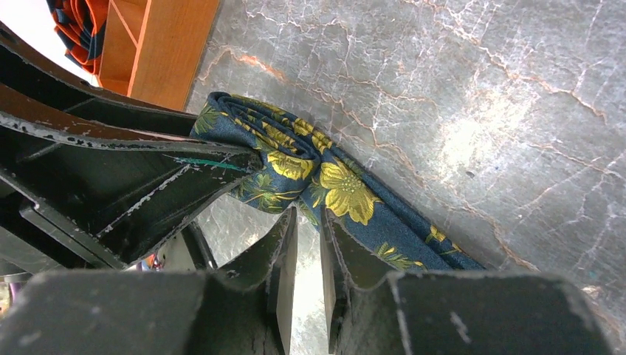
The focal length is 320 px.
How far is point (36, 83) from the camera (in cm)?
13.6
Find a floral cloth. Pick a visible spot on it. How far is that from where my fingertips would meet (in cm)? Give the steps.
Where the fingertips would meet: at (308, 214), depth ≈ 15.0 cm
Floral cloth: at (309, 177), depth ≈ 17.3 cm
Ahead = object depth - fingertip depth = 17.3 - 15.0 = 2.3 cm
Right of the fingertips ≈ 0.1 cm
Down from the fingertips ≈ -1.8 cm
Straight-line distance = √(ahead² + right² + down²) = √(2.3² + 0.1² + (-1.8)²) = 2.9 cm
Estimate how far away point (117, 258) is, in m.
0.139
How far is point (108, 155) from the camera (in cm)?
12.9
